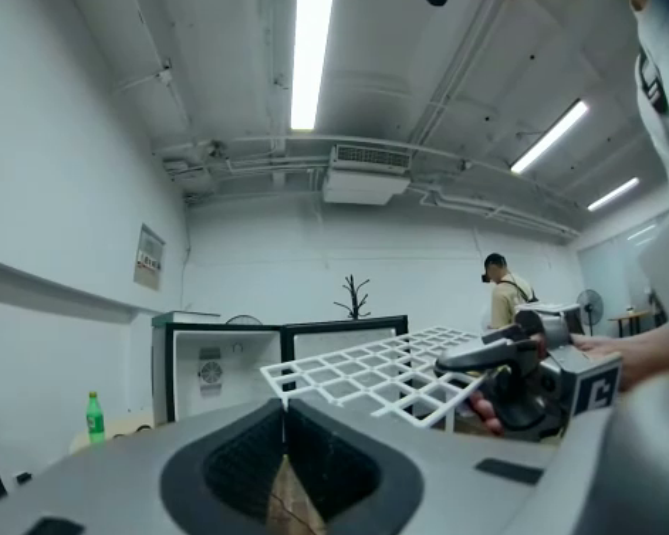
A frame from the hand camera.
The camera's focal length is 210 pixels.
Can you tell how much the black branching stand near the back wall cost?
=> No, I can't tell its price from the photo.
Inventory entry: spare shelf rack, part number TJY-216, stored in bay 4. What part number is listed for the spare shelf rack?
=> The part number listed is TJY-216.
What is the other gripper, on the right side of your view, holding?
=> It is holding a white lattice-like rack.
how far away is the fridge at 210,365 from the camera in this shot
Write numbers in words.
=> Sixty-seven centimetres.
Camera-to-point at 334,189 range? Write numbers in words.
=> Two hundred fifty-six centimetres.
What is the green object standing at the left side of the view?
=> A green bottle.
